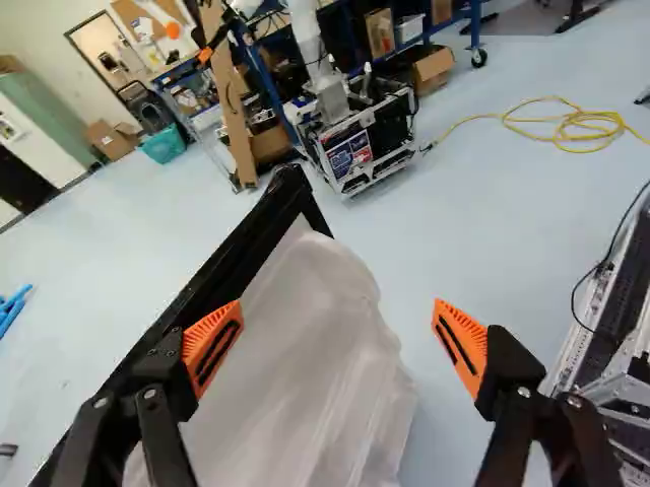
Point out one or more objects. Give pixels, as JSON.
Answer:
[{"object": "yellow cable", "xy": [569, 127]}]

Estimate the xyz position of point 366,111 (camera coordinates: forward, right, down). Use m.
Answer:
(1.203, 0.153, -0.709)

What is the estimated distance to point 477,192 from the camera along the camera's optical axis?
1249mm

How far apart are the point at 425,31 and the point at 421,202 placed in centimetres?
161.7

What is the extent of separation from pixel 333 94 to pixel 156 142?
3075 mm

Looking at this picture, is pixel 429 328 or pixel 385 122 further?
pixel 385 122

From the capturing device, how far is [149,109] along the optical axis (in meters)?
3.284

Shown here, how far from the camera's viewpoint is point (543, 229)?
101.5cm

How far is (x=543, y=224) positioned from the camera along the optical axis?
102.9 centimetres

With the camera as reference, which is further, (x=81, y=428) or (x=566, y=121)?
(x=566, y=121)

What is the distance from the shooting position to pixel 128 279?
5.899 feet

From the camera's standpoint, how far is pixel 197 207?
2.180 metres

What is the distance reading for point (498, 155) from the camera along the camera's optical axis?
4.478ft

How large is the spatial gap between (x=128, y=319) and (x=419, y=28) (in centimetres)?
292.9

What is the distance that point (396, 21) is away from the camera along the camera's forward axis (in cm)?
180.2

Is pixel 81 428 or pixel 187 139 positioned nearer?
pixel 81 428

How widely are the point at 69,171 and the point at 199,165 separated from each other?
361.0 cm

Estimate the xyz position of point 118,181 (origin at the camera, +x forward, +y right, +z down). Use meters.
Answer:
(3.760, -3.421, -1.142)
